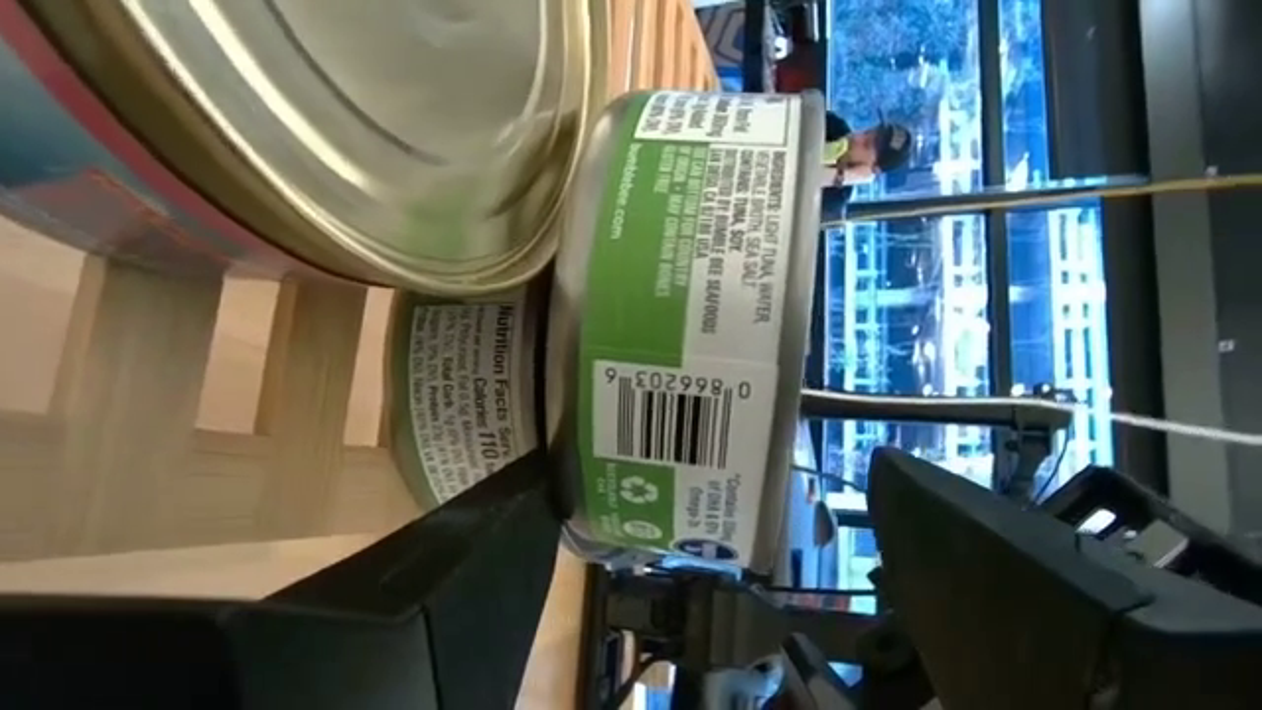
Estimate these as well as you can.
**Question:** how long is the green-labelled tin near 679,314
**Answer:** ~0.072 m

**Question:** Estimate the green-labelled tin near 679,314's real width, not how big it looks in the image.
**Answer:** ~0.035 m

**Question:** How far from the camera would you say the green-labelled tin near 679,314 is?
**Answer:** ~0.087 m

